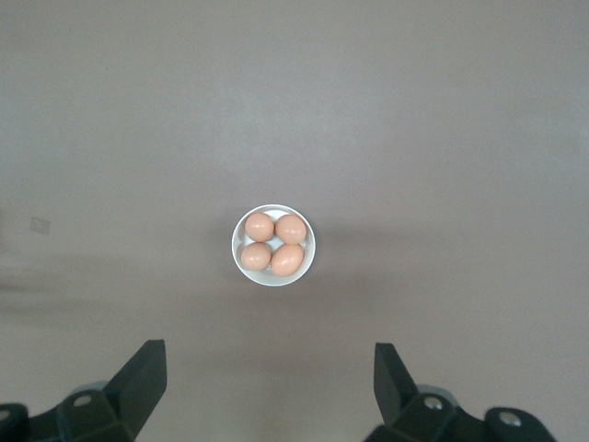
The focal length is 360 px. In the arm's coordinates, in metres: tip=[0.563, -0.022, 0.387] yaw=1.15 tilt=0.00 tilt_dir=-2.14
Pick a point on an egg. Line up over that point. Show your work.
Egg: pixel (291, 229)
Spot straight below the gripper: (288, 237)
Error right in the picture: about 0.004 m
Error up in the picture: about 0.011 m
Picture right, in the arm's axes = (cos(yaw), sin(yaw)) = (cos(1.15), sin(1.15)) = (0.408, 0.913)
Picture up, in the arm's axes = (-sin(yaw), cos(yaw)) = (-0.913, 0.408)
Move = error right * picture right + error up * picture up = 0.004 * (0.408, 0.913) + 0.011 * (-0.913, 0.408) = (-0.008, 0.008) m
Target = tip + move = (0.563, -0.022) + (-0.008, 0.008) = (0.555, -0.014) m
Length of the move = sqrt((-0.008)^2 + 0.008^2) = 0.011 m
Lined up already (within 0.02 m)? 0.011 < 0.02, so yes
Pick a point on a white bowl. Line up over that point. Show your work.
White bowl: pixel (264, 276)
Spot straight below the gripper: (288, 237)
Error right in the picture: about -0.036 m
Error up in the picture: about -0.060 m
Picture right, in the arm's axes = (cos(yaw), sin(yaw)) = (cos(1.15), sin(1.15)) = (0.408, 0.913)
Picture up, in the arm's axes = (-sin(yaw), cos(yaw)) = (-0.913, 0.408)
Move = error right * picture right + error up * picture up = -0.036 * (0.408, 0.913) + (-0.060) * (-0.913, 0.408) = (0.040, -0.057) m
Target = tip + move = (0.563, -0.022) + (0.040, -0.057) = (0.603, -0.079) m
Length of the move = sqrt(0.040^2 + (-0.057)^2) = 0.070 m
Lined up already (within 0.02 m)? 0.070 >= 0.02, so no
